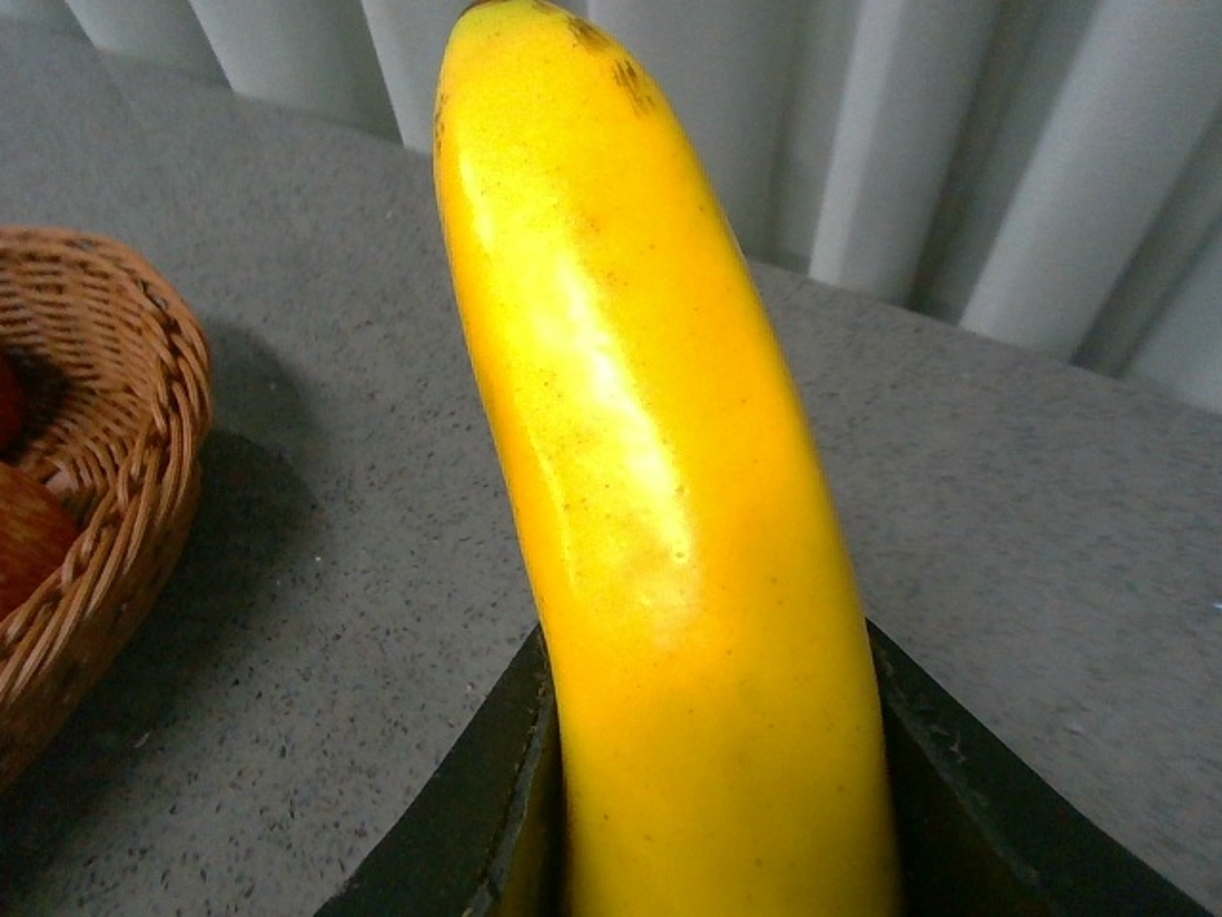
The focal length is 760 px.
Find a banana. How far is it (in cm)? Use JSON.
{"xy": [690, 568], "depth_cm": 7.0}
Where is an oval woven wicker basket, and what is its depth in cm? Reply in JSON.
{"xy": [107, 348], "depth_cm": 31.8}
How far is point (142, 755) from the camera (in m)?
0.249
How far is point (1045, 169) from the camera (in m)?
0.284
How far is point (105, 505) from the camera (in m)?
0.231
